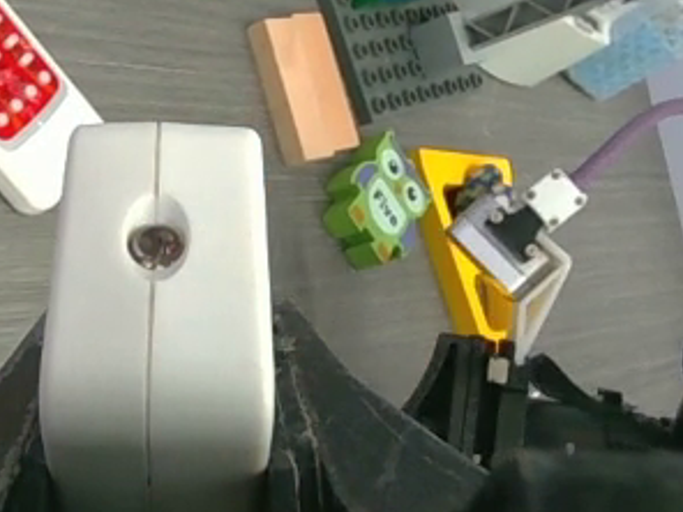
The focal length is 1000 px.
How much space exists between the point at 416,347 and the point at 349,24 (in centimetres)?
18.2

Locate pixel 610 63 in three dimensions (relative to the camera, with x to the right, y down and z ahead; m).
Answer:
(0.194, -0.143, 0.758)

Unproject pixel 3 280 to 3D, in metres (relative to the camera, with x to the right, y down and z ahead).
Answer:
(-0.129, 0.009, 0.367)

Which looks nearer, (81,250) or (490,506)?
(490,506)

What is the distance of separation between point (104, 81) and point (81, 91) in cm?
1.5

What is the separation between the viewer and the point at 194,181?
0.322 ft

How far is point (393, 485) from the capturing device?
0.081 meters

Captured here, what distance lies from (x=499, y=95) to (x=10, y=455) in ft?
2.076

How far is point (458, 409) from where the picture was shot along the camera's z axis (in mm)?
397

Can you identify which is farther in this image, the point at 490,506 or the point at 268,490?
the point at 268,490

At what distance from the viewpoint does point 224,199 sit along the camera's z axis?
0.320ft

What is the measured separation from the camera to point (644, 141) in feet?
2.823

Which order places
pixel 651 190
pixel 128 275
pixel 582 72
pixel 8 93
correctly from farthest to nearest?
pixel 651 190 > pixel 582 72 > pixel 8 93 > pixel 128 275

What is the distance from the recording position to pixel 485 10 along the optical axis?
0.588 meters

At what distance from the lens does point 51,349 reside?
0.088 meters

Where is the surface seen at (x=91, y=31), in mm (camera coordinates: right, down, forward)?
(-110, -99, 424)

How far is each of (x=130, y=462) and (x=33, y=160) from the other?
0.303 m

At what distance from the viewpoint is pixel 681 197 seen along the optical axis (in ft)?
2.951

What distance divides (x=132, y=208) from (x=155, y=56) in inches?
14.64

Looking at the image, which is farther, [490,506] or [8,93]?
[8,93]

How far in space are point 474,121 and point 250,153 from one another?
570mm

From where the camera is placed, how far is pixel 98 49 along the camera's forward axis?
425mm

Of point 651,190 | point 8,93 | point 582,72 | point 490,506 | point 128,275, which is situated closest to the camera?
point 490,506
